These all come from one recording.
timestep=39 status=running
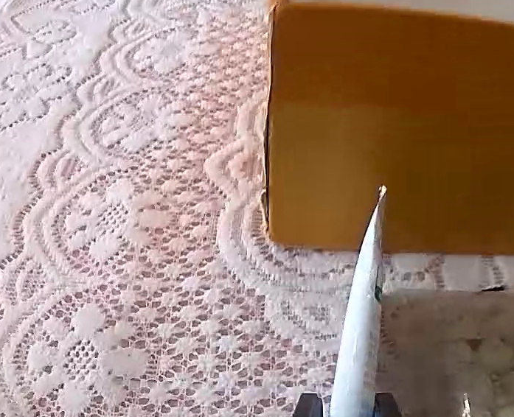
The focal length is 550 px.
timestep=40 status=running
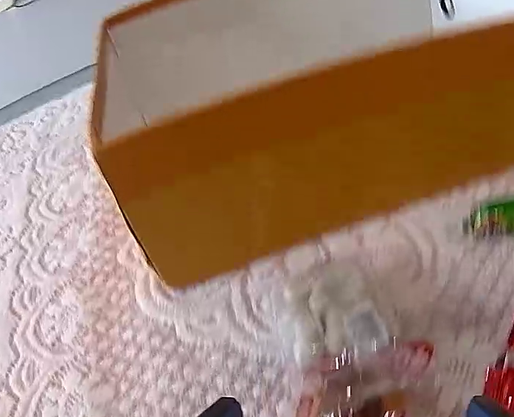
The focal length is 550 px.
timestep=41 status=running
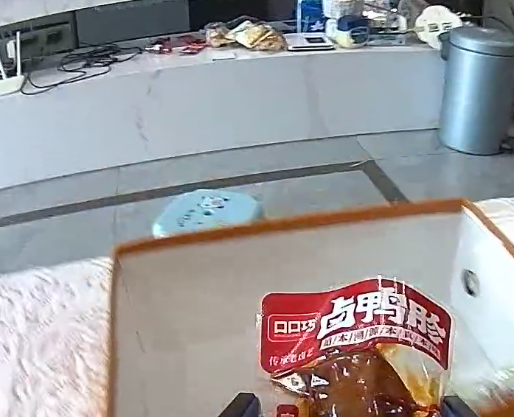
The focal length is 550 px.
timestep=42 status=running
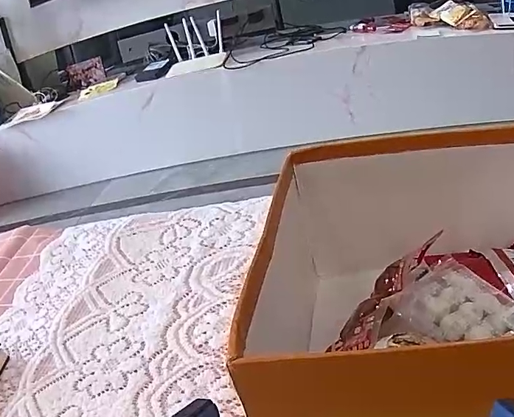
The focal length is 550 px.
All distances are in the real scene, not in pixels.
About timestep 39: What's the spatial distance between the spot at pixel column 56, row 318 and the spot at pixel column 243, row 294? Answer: approximately 0.082 m
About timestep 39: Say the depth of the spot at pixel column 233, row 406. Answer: approximately 0.197 m
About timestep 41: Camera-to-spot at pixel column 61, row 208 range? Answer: approximately 1.544 m
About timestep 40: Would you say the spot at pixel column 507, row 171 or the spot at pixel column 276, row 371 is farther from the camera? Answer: the spot at pixel column 507, row 171
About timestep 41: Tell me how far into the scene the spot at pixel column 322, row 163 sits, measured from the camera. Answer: approximately 1.685 m
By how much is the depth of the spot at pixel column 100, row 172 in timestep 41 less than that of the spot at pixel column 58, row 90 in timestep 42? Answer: 0.298 m
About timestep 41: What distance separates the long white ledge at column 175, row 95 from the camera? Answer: approximately 1.661 m
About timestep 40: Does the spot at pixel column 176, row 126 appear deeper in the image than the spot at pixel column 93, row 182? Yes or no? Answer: no
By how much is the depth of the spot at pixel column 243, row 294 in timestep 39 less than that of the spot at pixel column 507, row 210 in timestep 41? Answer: 0.398 m
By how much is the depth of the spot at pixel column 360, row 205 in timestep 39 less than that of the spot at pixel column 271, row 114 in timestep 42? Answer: 1.511 m
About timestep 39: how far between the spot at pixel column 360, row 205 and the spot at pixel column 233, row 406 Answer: approximately 0.093 m
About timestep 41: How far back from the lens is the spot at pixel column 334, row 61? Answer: approximately 1.694 m
